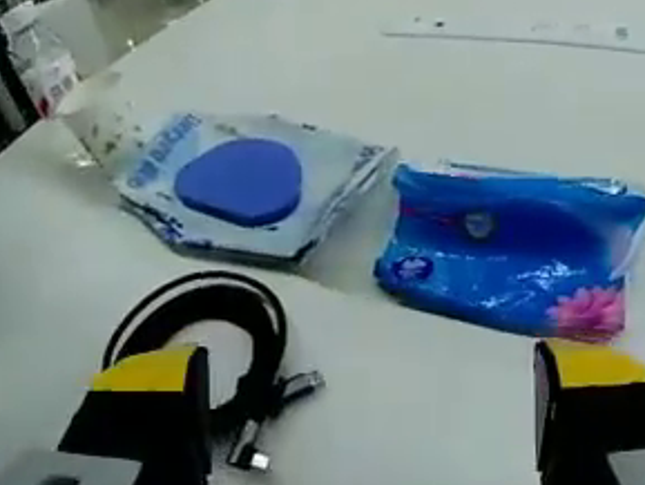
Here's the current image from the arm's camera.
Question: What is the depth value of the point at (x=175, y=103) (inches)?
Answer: 18.7 inches.

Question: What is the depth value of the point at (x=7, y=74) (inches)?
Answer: 29.2 inches.

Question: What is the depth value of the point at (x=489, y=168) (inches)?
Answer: 11.0 inches.

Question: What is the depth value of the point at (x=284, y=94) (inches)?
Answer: 16.7 inches.

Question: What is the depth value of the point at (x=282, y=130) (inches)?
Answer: 13.7 inches.

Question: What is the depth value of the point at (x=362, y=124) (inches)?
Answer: 14.1 inches.

